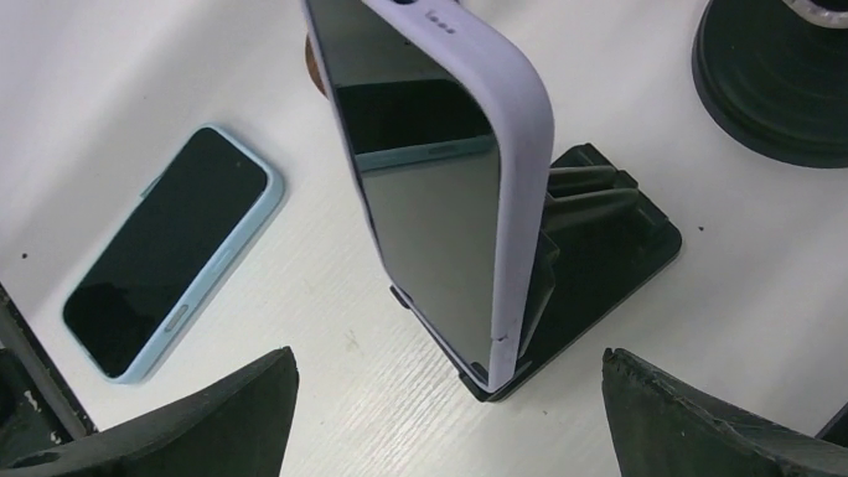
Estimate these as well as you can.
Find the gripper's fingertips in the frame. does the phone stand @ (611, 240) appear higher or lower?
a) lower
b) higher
b)
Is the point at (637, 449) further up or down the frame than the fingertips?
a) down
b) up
a)
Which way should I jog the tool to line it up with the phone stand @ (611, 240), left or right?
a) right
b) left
a)
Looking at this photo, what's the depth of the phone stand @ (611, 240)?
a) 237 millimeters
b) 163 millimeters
a)
